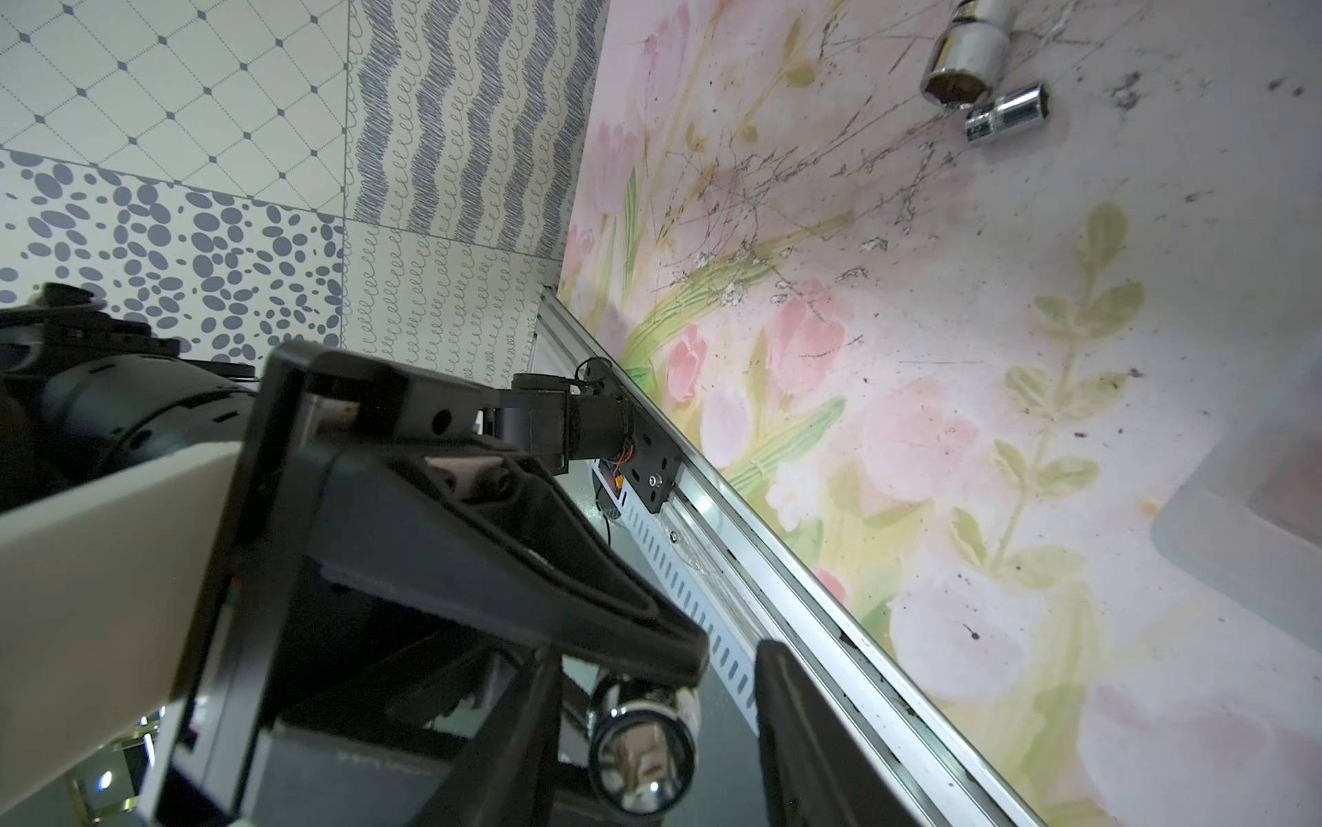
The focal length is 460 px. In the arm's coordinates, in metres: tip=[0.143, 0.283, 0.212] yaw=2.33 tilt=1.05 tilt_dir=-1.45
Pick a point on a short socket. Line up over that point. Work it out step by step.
Short socket: at (966, 64)
Going straight down, the gripper lands at: (657, 668)
Offset right in the picture: about 0.000 m
Offset up in the picture: about 0.202 m
Picture right, in the arm's axes = (cos(yaw), sin(yaw)) = (cos(2.33), sin(2.33)) = (-0.688, 0.725)
Picture up, in the arm's axes = (-sin(yaw), cos(yaw)) = (-0.725, -0.688)
Move = offset right * picture right + offset up * picture up = 0.000 * (-0.688, 0.725) + 0.202 * (-0.725, -0.688) = (-0.146, -0.139) m
New position = tip + move = (0.143, 0.283) + (-0.146, -0.139) = (-0.003, 0.144) m
Length of the move = sqrt((-0.146)^2 + (-0.139)^2) = 0.202 m
Lined up to begin with (within 0.02 m)? 0.202 >= 0.02, so no
